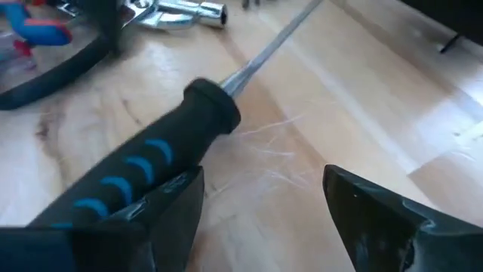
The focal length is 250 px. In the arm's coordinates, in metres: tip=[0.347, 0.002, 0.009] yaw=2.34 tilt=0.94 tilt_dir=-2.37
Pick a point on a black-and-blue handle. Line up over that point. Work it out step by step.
Black-and-blue handle: at (144, 162)
Going straight down, the gripper lands at: (259, 193)
Gap right in the image ≈ -0.046 m
Gap up in the image ≈ -0.003 m
Image right, in the arm's axes = (cos(yaw), sin(yaw)) = (cos(2.34), sin(2.34)) = (-0.696, 0.718)
Image up, in the arm's axes = (-sin(yaw), cos(yaw)) = (-0.718, -0.696)
Move = gap right × image right + gap up × image up = -0.046 × (-0.696, 0.718) + (-0.003) × (-0.718, -0.696) = (0.034, -0.031) m
New position = tip + move = (0.347, 0.002) + (0.034, -0.031) = (0.381, -0.029) m
Length of the move = √(0.034² + (-0.031)²) = 0.046 m
Lined up before moving (within 0.02 m)? 0.046 ≥ 0.02, so no
